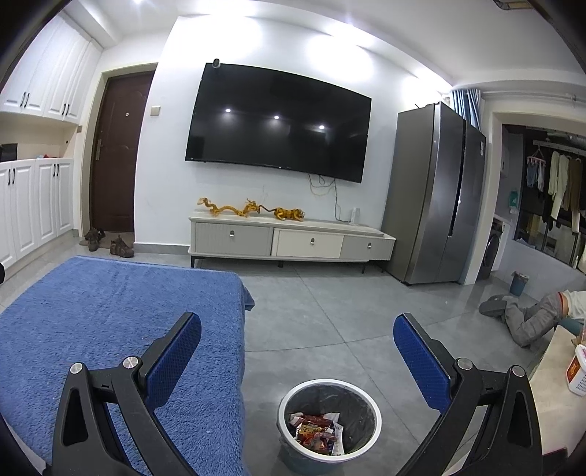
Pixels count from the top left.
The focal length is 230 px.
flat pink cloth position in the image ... no flat pink cloth visible
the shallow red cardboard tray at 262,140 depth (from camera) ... no shallow red cardboard tray in view
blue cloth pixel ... 110,330
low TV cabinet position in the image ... 293,242
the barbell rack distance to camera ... no barbell rack visible
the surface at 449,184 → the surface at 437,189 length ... 0.6 ft
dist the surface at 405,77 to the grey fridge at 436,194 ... 5.0 ft
